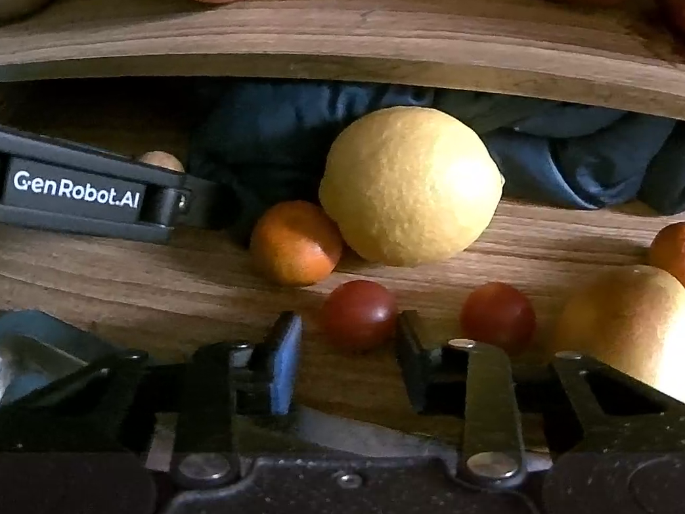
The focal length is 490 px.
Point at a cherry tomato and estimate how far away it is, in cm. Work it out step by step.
Pixel: (360, 311)
Endpoints: (350, 350), (367, 280)
Span in the image = sqrt((367 - 350)^2 + (350 - 280)^2) = 72 px
Real span: about 2.4 cm
Distance = focal length * real span / span in the image = 490 * 2.4 / 72 = 16.3 cm
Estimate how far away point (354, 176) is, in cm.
16.0
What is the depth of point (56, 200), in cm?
12.2
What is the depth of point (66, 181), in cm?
12.4
